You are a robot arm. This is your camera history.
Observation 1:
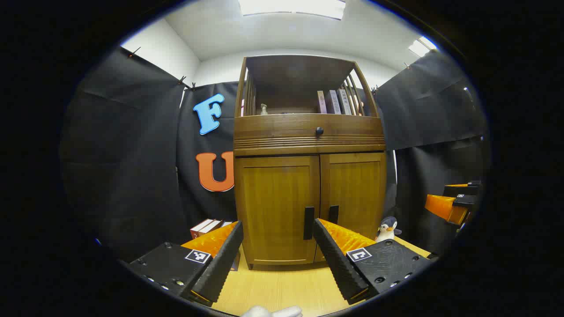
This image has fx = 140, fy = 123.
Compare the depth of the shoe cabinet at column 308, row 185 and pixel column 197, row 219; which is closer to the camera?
the shoe cabinet at column 308, row 185
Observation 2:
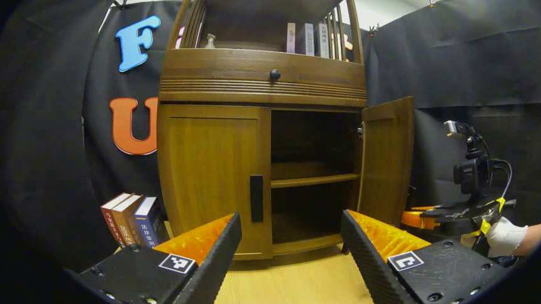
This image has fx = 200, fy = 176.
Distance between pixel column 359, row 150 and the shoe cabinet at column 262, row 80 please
around 0.343 meters
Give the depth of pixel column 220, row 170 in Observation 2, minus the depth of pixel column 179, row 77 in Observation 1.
-0.298 meters
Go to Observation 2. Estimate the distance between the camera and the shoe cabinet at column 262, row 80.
around 0.437 meters
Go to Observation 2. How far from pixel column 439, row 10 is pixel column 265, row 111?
around 1.187 meters
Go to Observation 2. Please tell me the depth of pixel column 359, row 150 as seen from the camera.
around 0.526 meters
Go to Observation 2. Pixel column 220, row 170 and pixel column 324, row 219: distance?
around 0.523 meters
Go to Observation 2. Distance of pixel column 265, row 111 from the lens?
around 0.452 meters
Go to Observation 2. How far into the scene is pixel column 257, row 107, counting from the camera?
around 0.446 meters
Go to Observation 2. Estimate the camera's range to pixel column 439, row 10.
around 0.504 meters
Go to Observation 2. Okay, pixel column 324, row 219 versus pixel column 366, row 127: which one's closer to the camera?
pixel column 366, row 127
